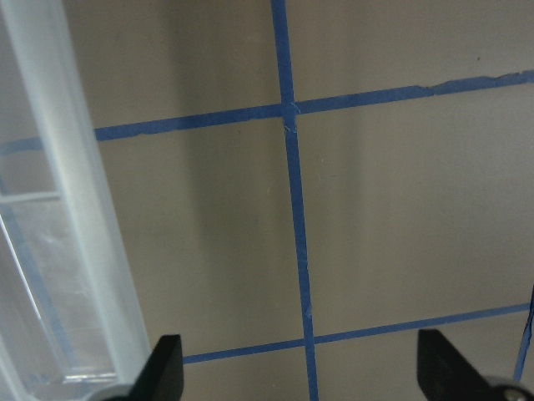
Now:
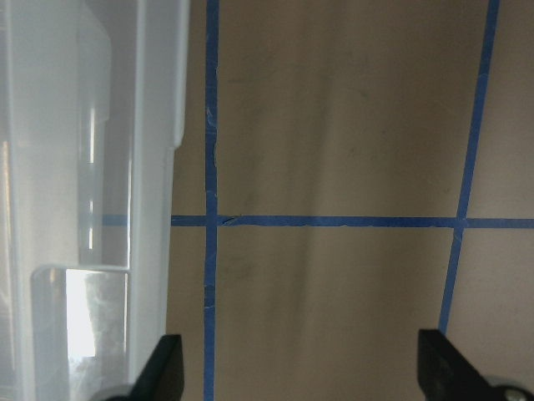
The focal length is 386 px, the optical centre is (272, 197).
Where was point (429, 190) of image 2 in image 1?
[236, 74]
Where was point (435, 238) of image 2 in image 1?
[262, 133]
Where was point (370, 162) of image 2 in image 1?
[147, 48]
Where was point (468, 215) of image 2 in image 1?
[296, 99]
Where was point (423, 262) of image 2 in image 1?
[254, 164]
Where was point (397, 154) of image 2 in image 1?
[179, 33]
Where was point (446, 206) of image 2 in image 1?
[265, 91]
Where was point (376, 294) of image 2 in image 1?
[208, 207]
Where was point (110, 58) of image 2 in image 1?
out of view
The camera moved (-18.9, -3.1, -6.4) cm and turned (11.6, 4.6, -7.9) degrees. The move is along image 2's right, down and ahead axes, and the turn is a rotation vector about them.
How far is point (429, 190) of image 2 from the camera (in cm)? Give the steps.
Match in image 1: (236, 74)
Lens distortion: small
Corrected for the turn = (236, 74) rotated by (-11.6, -4.6, 7.9) degrees = (218, 149)
Parallax in x = 218 - 429 = -211 px
Pixels from centre = 218 - 272 = -54 px
Depth = (focal length × move right - pixels from centre × move ahead) / parallax = (386 × (-18.9) - (-54) × (-6.4)) / (-211) = (-7295.4 - 345.6) / (-211) = -7641 / (-211) = 36.2 cm
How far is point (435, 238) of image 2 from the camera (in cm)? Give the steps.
Match in image 1: (262, 133)
Lens distortion: small
Corrected for the turn = (262, 133) rotated by (-11.6, -4.6, 7.9) degrees = (235, 209)
Parallax in x = 235 - 435 = -200 px
Pixels from centre = 235 - 272 = -37 px
Depth = (focal length × move right - pixels from centre × move ahead) / parallax = (386 × (-18.9) - (-37) × (-6.4)) / (-200) = (-7295.4 - 236.8) / (-200) = -7532.2 / (-200) = 37.7 cm
